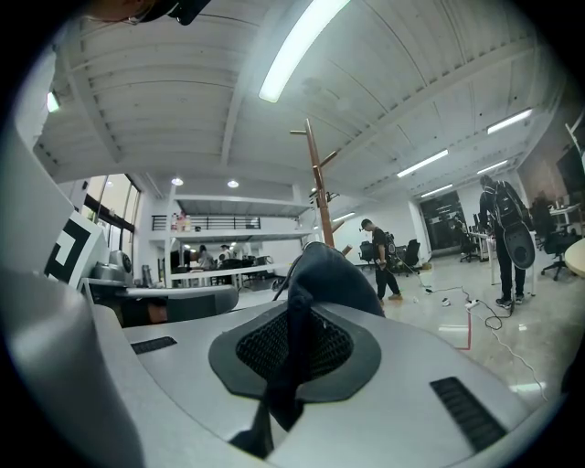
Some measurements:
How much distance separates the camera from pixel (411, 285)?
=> 2420 mm
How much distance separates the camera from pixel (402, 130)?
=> 1650 mm
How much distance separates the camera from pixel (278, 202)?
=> 1803 mm
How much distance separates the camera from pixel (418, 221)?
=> 3672 mm
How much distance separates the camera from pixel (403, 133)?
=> 1722 mm
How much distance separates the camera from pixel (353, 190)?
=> 3621 mm
